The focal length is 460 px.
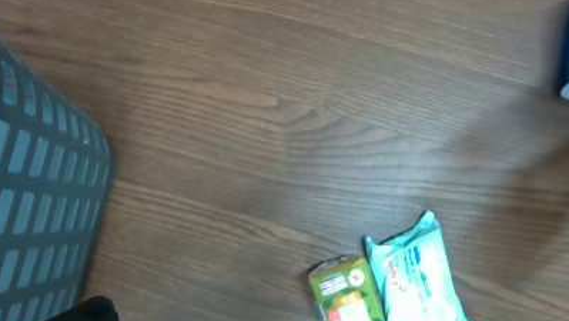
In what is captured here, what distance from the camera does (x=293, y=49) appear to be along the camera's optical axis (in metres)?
0.491

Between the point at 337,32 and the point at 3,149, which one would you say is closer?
the point at 3,149

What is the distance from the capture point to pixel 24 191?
1.016ft

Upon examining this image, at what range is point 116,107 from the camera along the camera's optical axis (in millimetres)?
495

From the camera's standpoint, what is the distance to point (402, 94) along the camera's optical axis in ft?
1.561

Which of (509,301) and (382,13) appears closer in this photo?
(509,301)

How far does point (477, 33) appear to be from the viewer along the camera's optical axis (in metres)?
0.480

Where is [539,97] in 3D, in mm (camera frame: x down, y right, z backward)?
(-68, 275, -464)

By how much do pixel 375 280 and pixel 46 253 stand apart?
0.871ft

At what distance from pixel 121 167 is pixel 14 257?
0.178 metres

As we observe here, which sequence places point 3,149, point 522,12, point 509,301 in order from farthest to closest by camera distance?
point 522,12
point 509,301
point 3,149

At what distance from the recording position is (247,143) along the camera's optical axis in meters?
0.479

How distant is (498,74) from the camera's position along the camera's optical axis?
472mm

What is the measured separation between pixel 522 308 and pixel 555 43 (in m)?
0.289

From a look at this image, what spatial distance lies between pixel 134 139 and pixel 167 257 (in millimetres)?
122

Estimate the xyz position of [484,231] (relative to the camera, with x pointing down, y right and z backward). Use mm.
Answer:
(73, 203, -448)

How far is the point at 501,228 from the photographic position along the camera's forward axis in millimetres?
447

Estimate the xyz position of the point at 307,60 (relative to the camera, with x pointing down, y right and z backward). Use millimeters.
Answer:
(-105, 25, -489)

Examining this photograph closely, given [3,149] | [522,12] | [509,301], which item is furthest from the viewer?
[522,12]

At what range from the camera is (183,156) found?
1.581ft

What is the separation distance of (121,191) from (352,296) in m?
0.246

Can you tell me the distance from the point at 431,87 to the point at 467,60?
0.051 m
